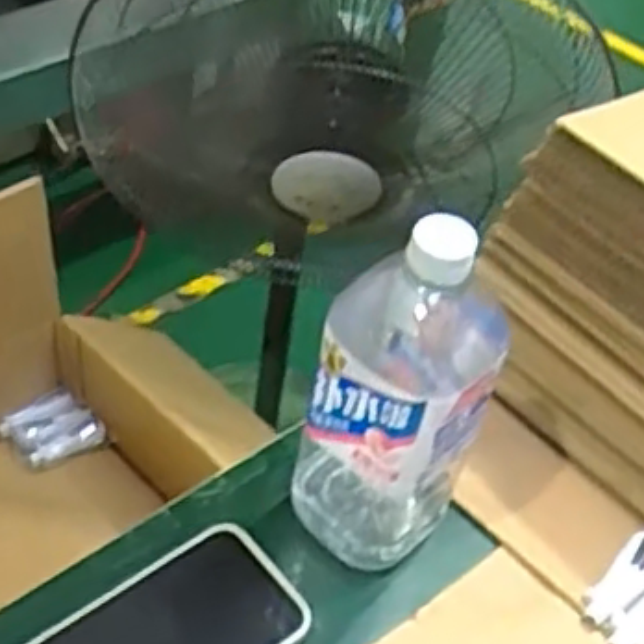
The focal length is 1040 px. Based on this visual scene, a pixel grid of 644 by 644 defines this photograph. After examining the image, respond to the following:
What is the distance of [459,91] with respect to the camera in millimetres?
1016

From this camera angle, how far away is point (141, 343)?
42.06 inches

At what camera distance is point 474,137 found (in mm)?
1066

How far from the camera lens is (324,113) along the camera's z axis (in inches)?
39.99

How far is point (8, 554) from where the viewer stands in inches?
37.40

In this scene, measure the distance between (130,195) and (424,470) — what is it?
0.599 metres

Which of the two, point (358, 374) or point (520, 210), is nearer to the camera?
point (358, 374)

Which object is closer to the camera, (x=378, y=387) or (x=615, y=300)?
(x=378, y=387)

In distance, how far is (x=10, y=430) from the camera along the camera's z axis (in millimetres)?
1018

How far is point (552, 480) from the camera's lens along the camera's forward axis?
70.8 cm

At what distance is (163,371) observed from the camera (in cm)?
104.5

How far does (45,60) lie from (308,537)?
1.120m

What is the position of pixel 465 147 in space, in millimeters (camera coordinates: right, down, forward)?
(146, -180, 1073)

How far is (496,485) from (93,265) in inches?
57.86

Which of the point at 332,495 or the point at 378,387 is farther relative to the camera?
the point at 332,495

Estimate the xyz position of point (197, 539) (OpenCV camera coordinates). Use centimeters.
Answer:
(-7.5, 12.8, 61.9)

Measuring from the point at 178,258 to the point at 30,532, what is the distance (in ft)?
3.537

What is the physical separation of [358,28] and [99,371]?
0.418 metres

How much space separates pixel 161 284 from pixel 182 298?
4.9cm

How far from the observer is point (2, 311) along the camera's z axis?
960 mm

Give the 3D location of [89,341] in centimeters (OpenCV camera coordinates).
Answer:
(-23.4, 1.9, 102.8)

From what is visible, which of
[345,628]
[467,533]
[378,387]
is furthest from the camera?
[467,533]

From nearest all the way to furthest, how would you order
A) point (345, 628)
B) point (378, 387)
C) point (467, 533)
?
point (378, 387)
point (345, 628)
point (467, 533)
